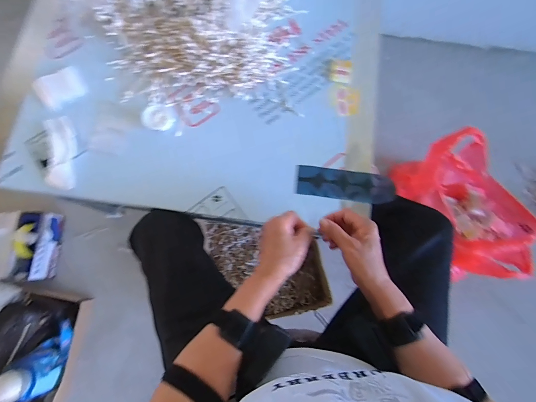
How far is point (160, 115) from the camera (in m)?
0.555
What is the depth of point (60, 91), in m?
0.582
